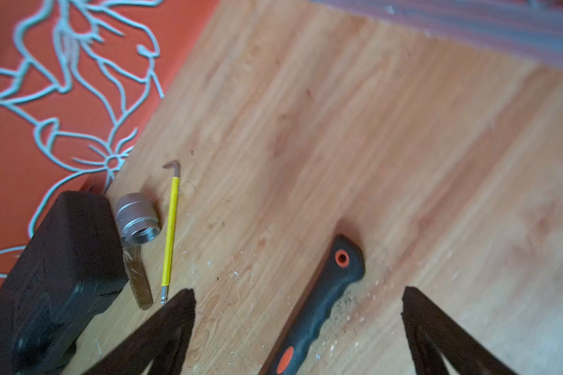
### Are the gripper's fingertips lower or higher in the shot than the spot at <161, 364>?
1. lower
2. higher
2. higher

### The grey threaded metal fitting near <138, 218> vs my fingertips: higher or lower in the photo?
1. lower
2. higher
2. higher

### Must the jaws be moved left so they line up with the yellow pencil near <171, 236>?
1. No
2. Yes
2. Yes

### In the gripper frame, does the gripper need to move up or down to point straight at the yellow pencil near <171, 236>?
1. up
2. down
2. down

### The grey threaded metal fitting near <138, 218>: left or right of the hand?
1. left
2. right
1. left

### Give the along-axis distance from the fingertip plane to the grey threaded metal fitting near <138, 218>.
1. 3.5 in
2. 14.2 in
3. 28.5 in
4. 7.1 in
4. 7.1 in

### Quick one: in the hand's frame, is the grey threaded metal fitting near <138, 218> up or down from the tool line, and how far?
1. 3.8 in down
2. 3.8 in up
1. 3.8 in down

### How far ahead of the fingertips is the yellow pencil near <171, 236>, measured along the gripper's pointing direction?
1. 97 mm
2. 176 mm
2. 176 mm

